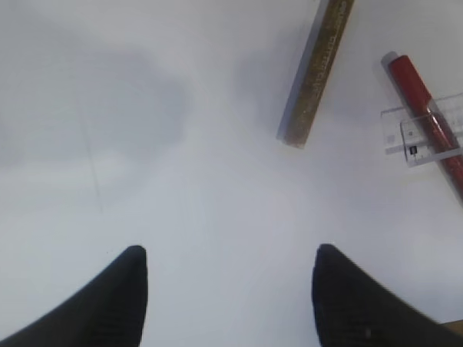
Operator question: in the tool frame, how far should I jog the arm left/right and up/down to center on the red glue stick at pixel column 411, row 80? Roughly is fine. Right: 11 centimeters, up: 4 centimeters.
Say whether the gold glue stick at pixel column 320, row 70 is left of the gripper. No.
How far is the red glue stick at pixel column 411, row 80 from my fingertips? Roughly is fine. 19 centimeters.
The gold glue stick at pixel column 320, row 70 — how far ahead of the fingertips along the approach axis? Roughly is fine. 14 centimeters.
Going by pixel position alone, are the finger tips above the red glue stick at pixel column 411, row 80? No.
